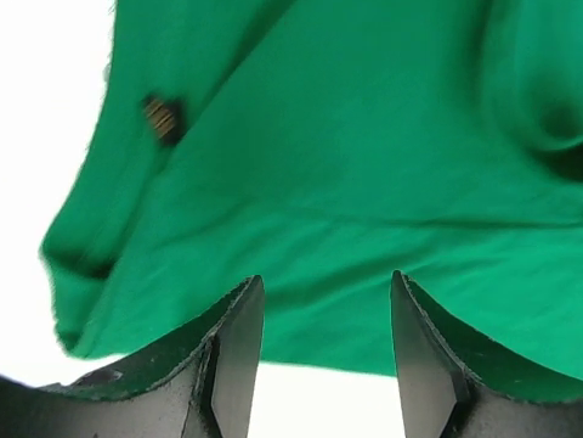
Pixel 0,15 vs pixel 435,155, which is nearer the lens? Format: JSON
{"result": "pixel 0,15"}
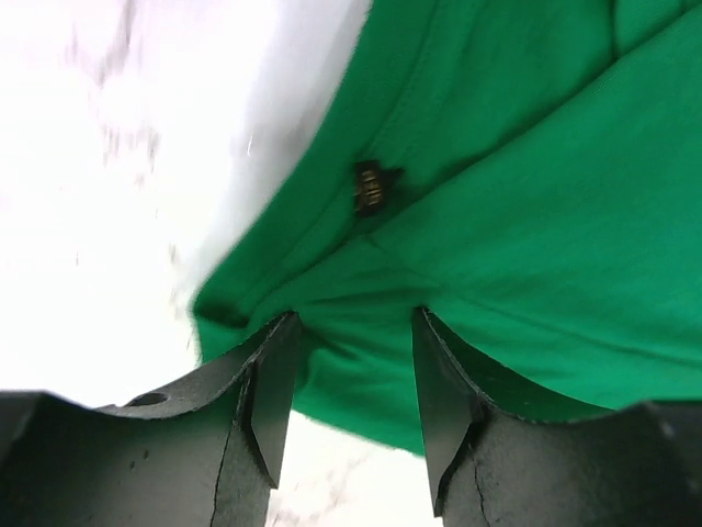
Pixel 230,102 vs pixel 205,292, which is nearer the lens? Format: JSON
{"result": "pixel 230,102"}
